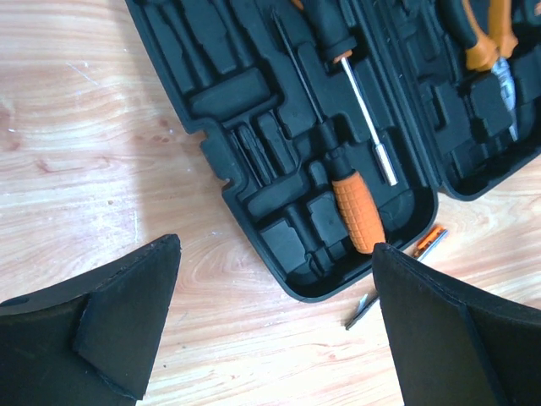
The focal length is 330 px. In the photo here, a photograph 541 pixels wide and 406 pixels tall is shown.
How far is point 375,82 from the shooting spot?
0.780ft

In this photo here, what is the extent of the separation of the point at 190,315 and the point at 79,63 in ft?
0.609

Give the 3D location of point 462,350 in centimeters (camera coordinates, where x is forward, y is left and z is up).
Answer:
(7.5, -4.3, -3.3)

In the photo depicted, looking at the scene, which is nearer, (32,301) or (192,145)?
(32,301)

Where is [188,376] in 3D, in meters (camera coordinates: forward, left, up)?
(0.251, 0.067, -0.131)

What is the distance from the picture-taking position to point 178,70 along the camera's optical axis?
197mm

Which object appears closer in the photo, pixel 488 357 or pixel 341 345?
pixel 488 357

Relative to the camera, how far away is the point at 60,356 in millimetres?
69

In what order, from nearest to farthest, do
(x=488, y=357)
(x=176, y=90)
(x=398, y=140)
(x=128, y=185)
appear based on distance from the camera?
(x=488, y=357), (x=176, y=90), (x=128, y=185), (x=398, y=140)

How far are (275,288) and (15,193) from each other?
187 mm

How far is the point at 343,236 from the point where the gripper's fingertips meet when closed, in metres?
0.110

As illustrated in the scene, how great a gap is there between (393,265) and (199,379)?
0.202 m

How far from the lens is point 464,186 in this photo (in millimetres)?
282

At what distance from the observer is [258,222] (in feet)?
0.767

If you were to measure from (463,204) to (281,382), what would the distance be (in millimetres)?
231

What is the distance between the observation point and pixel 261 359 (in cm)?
26.7

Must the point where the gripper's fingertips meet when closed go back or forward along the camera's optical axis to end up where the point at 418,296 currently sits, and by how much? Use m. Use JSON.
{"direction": "back", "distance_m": 0.050}

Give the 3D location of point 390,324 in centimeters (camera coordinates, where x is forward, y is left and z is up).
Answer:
(12.3, -4.3, -4.4)

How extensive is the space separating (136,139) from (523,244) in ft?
1.252

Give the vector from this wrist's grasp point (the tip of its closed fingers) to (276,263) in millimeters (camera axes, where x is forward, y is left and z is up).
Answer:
(80, -2, -21)

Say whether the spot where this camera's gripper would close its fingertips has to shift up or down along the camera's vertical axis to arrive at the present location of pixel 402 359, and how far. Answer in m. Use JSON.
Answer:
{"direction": "down", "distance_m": 0.033}

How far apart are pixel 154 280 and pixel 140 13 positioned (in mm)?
152

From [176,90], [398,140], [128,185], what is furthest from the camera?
[398,140]

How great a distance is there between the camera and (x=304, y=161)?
244 mm

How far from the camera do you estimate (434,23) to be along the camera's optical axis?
262mm

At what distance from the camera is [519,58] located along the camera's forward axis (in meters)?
0.272
